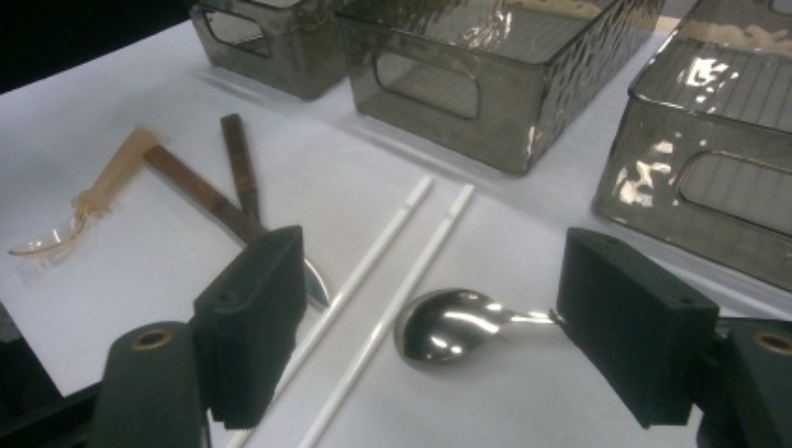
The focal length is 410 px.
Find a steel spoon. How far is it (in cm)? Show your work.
Pixel: (447, 323)
Edge pixels: (457, 288), (478, 344)
Span in the image = sqrt((478 - 457)**2 + (344 - 288)**2) = 60 px
Real span ~ 2.8 cm
Depth = focal length * real span / span in the image = 410 * 2.8 / 60 = 19.1 cm
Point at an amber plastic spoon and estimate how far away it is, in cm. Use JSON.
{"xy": [79, 215], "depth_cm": 26.8}
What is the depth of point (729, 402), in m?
0.061
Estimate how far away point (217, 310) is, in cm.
6.4
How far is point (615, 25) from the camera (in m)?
0.267
